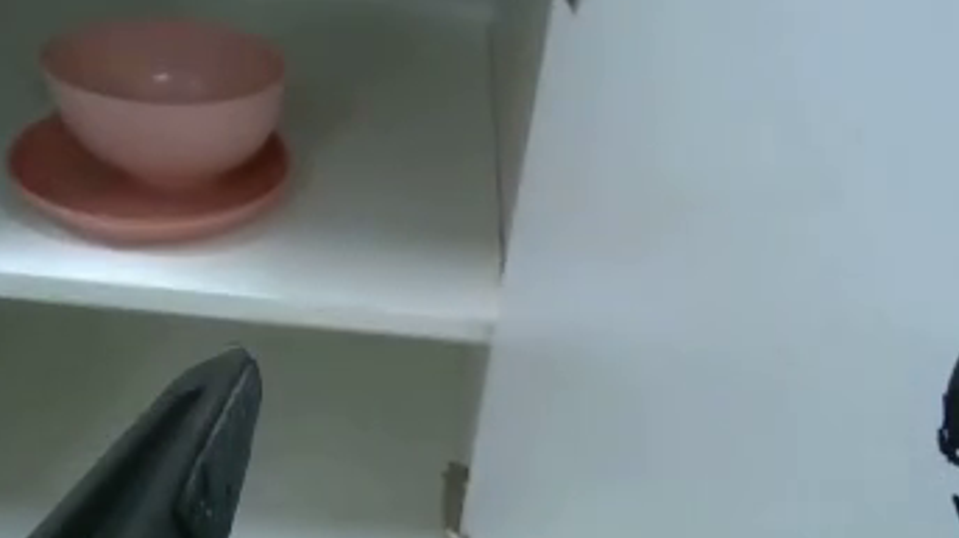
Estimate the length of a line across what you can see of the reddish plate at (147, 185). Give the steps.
Actual size: about 15.8 cm
Endpoints: (10, 172), (276, 198)
Apparent size = sqrt((276 - 10)^2 + (198 - 172)^2) = 267 px
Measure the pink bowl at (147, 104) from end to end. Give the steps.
Actual size: about 12.5 cm
Endpoints: (57, 104), (280, 104)
Apparent size = 280 - 57 = 223 px
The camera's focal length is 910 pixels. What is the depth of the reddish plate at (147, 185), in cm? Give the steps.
Depth = focal length * actual size / apparent size = 910 * 15.8 / 267 = 53.9 cm
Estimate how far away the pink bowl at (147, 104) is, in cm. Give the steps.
Depth = focal length * actual size / apparent size = 910 * 12.5 / 223 = 51.0 cm
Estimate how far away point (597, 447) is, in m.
0.40
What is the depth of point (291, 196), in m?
0.60
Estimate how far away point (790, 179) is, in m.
0.24
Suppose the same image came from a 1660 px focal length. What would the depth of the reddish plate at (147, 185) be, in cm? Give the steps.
Depth = focal length * actual size / apparent size = 1660 * 15.8 / 267 = 98.2 cm
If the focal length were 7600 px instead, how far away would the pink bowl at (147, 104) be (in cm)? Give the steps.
Depth = focal length * actual size / apparent size = 7600 * 12.5 / 223 = 426.0 cm
